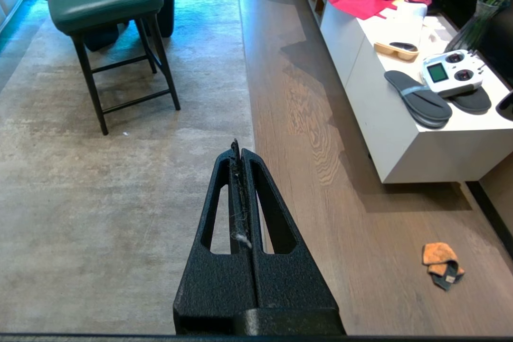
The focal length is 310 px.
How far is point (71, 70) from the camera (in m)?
1.932
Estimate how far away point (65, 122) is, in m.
1.649
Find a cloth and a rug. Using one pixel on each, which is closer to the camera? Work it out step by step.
Cloth: pixel (441, 260), depth ≈ 110.4 cm
Rug: pixel (50, 242), depth ≈ 124.7 cm
Comparison: 110.4 < 124.7
Closer: cloth
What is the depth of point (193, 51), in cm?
200.1
